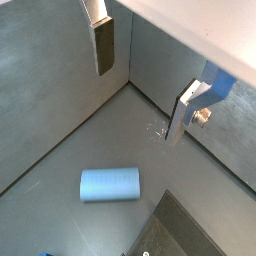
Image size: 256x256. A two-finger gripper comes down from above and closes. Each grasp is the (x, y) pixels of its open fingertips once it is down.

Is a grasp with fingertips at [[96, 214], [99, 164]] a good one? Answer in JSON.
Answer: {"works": true}

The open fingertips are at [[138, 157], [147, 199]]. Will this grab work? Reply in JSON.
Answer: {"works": false, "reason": "slips"}

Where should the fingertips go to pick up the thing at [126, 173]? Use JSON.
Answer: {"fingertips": [[110, 210], [111, 167]]}

